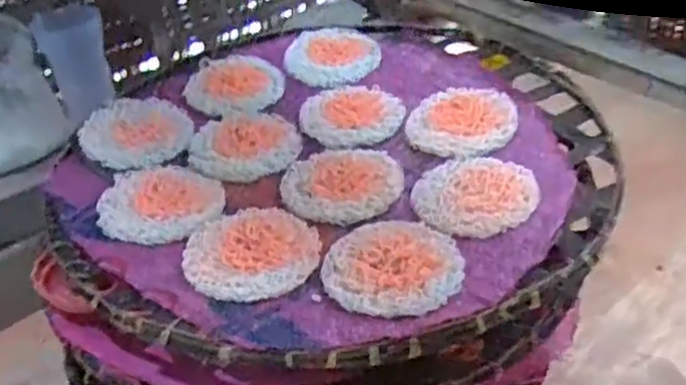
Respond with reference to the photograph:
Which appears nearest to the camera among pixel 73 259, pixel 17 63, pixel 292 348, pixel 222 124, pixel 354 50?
pixel 292 348

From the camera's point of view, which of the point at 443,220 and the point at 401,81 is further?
the point at 401,81

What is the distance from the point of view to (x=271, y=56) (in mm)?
634

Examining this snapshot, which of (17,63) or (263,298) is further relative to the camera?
(17,63)

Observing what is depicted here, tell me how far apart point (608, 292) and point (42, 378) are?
43.9 cm

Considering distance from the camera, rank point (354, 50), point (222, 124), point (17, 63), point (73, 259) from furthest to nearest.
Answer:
point (17, 63) → point (354, 50) → point (222, 124) → point (73, 259)

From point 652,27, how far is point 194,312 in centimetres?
80.6

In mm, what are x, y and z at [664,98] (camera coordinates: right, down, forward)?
(389, -114, 867)

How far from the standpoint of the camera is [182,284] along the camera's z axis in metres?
0.415

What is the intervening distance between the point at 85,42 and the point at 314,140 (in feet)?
1.765

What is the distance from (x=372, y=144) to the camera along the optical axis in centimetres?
52.2

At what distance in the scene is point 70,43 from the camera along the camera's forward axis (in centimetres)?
92.3

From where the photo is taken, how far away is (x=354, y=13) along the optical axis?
1212 millimetres

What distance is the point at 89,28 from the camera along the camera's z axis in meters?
0.937

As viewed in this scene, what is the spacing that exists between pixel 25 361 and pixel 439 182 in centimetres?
33.7

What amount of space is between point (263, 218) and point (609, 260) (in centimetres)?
31.4

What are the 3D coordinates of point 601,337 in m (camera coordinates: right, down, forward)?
(0.195, 0.110, 0.541)

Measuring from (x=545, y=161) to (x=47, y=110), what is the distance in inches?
27.61

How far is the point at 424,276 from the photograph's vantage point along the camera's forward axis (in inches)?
15.63

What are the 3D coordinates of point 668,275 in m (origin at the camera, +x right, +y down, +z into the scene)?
(0.266, 0.068, 0.585)

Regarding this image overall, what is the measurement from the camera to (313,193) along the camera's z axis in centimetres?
47.8

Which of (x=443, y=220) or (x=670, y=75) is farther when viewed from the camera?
(x=670, y=75)

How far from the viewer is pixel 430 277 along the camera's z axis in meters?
0.397
